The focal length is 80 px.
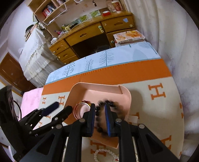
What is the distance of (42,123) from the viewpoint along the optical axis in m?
0.28

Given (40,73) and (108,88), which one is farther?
(40,73)

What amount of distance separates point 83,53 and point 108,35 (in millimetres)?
540

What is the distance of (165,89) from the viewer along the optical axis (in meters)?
0.15

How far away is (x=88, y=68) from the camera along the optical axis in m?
0.31

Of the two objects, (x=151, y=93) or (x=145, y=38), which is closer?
(x=151, y=93)

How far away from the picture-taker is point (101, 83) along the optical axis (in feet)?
0.82

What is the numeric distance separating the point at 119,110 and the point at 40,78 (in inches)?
72.20

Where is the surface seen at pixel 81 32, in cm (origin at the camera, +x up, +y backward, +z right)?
(60.8, -69.0, -20.6)

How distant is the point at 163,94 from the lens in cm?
15.0

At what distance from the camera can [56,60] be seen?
1.10 meters

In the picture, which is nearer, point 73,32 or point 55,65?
point 73,32

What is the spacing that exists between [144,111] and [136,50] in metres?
0.23

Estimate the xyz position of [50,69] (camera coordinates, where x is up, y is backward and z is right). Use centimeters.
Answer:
(28.2, -114.2, -88.3)

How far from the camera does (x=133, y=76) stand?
0.699 ft

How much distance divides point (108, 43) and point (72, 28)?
0.61 meters

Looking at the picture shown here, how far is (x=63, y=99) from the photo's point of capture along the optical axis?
28.7cm
